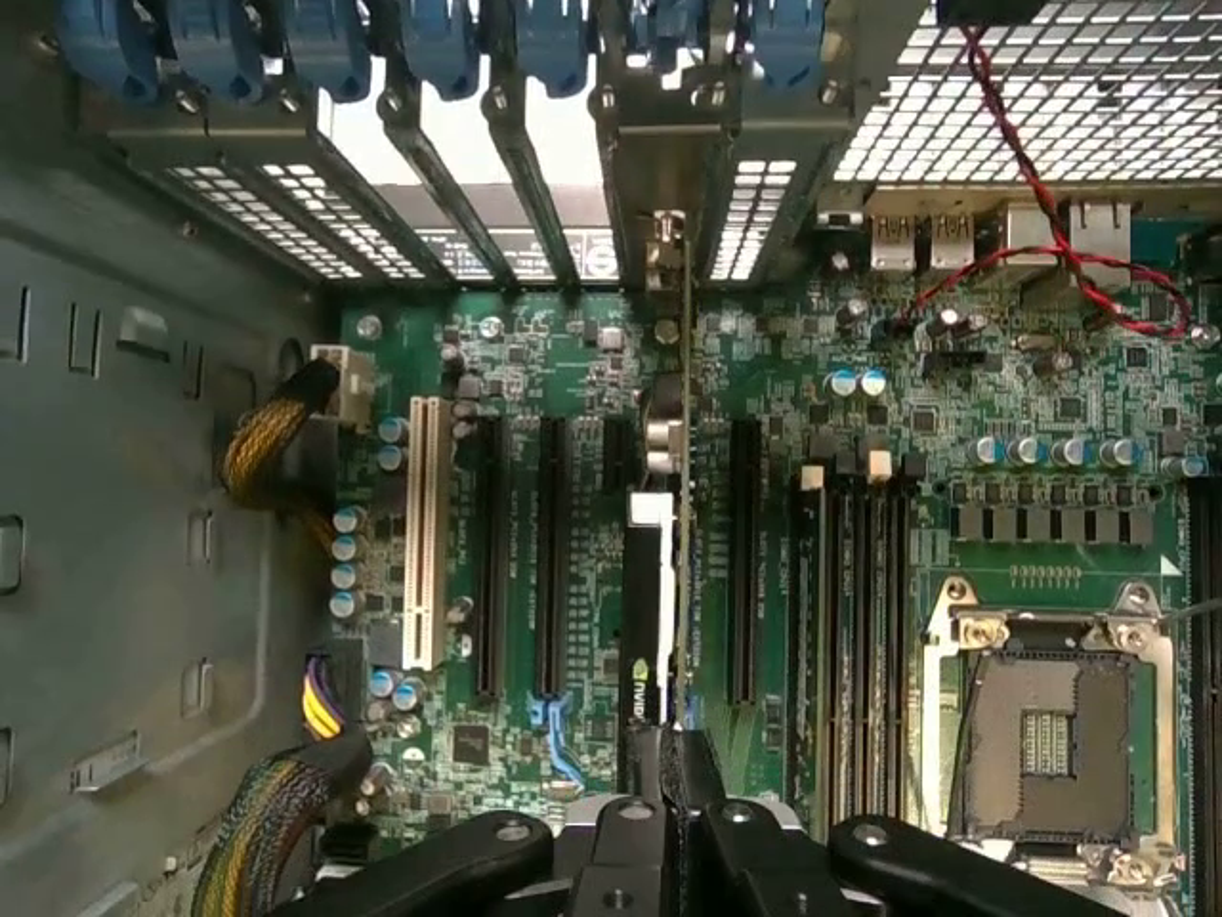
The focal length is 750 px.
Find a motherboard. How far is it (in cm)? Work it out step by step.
Position in the image: (936, 558)
Opposite edges: (335, 564), (1189, 600)
Apparent size = sqrt((1189 - 335)^2 + (600 - 564)^2) = 855 px
Real size: about 27.3 cm
Distance = focal length * real size / apparent size = 750 * 27.3 / 855 = 23.9 cm
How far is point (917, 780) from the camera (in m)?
0.234
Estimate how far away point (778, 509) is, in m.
0.242
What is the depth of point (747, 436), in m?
0.238
